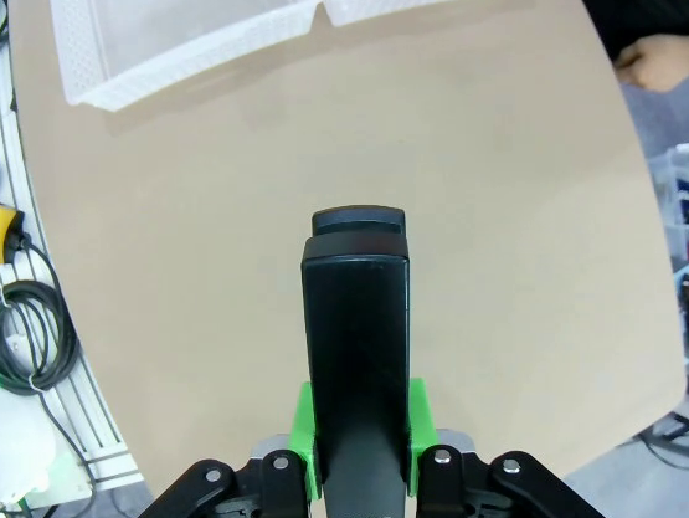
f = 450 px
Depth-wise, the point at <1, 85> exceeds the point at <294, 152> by 3.9 inches.
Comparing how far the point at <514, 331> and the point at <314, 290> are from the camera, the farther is the point at <514, 331>.
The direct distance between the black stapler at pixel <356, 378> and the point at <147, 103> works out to 14.0 inches.
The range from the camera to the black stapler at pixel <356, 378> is 4.4 inches.
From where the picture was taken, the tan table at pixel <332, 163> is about 14.9 inches away.
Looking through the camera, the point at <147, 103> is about 14.3 inches away.
